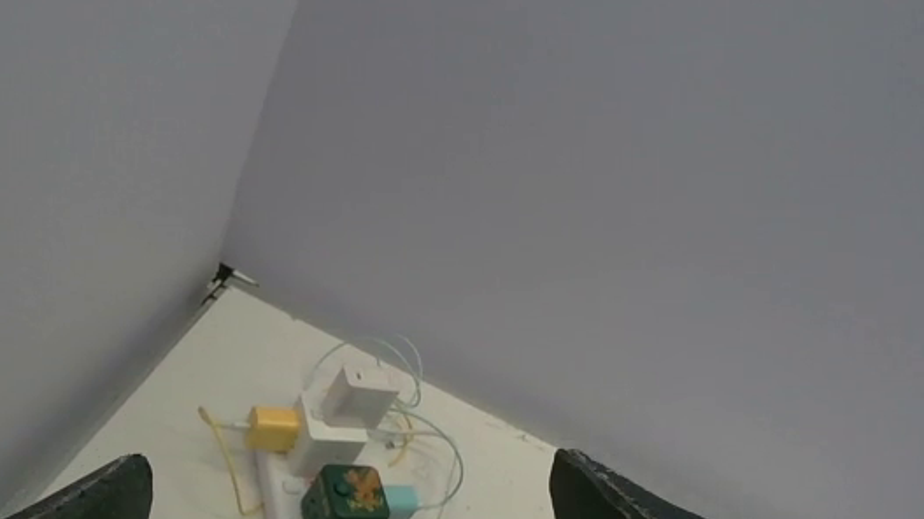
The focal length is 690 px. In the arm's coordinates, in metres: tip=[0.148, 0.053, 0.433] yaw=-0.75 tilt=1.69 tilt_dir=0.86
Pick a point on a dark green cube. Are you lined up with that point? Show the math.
Dark green cube: at (346, 509)
Spot straight below the gripper: below the image
Offset right in the image ≈ 0.107 m
Offset up in the image ≈ 0.246 m
Image right, in the arm's axes = (cos(yaw), sin(yaw)) = (cos(-0.75), sin(-0.75)) = (0.732, -0.682)
Image up, in the arm's axes = (-sin(yaw), cos(yaw)) = (0.682, 0.732)
Move = offset right * image right + offset up * image up = 0.107 * (0.732, -0.682) + 0.246 * (0.682, 0.732) = (0.246, 0.107) m
Goal = tip + move = (0.148, 0.053) + (0.246, 0.107) = (0.394, 0.160) m
Length of the move = sqrt(0.246^2 + 0.107^2) = 0.268 m
Lined up (within 0.02 m)? 0.268 >= 0.02, so no
